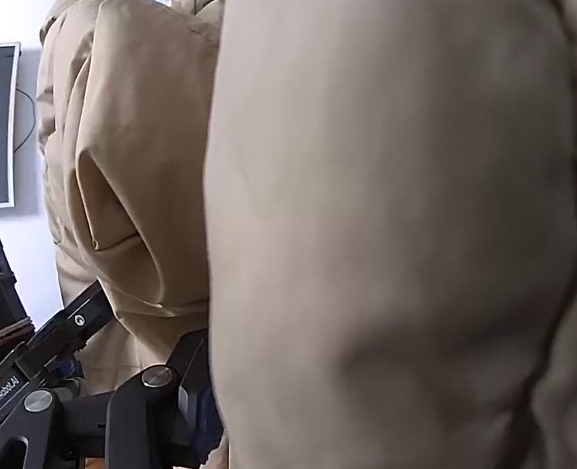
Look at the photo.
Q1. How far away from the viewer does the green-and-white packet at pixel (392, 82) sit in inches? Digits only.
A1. Not in view

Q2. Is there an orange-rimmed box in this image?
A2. No

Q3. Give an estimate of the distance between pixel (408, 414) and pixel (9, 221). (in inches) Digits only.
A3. 75.2

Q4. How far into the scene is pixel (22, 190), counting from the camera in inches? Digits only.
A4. 61.0

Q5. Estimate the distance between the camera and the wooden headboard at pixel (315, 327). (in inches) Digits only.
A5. Not in the image

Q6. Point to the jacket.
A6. (409, 138)

